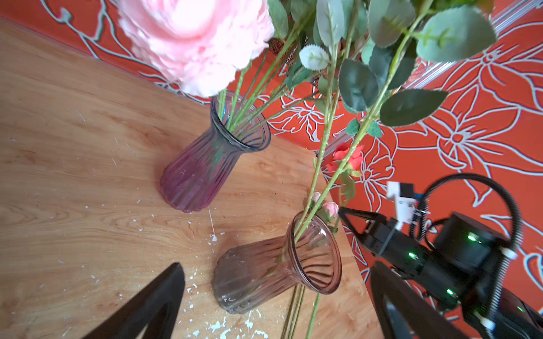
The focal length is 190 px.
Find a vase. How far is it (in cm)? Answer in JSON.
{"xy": [259, 269], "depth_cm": 27.8}
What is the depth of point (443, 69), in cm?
66.8
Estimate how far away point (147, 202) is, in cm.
33.9
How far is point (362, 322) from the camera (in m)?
0.554
